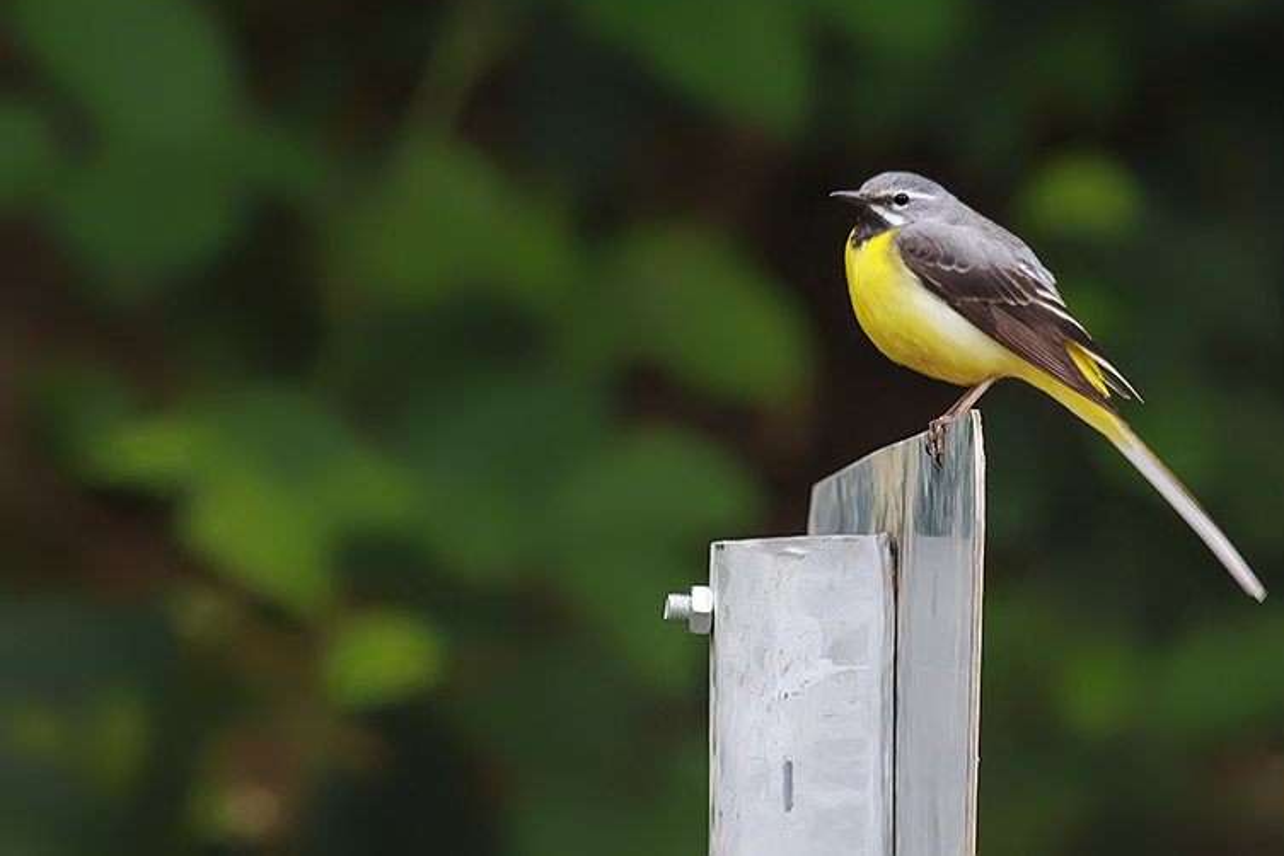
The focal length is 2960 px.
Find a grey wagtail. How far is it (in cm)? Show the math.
Position in the image: (989, 324)
Endpoints: (836, 191), (1262, 587)
Span in the image = sqrt((1262 - 836)^2 + (587 - 191)^2) = 582 px
Physical span ≈ 17.3 cm
Distance = focal length * physical span / span in the image = 2960 * 17.3 / 582 = 88.0 cm
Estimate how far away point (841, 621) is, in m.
0.676
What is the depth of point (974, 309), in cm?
87.5
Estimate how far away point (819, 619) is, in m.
0.676
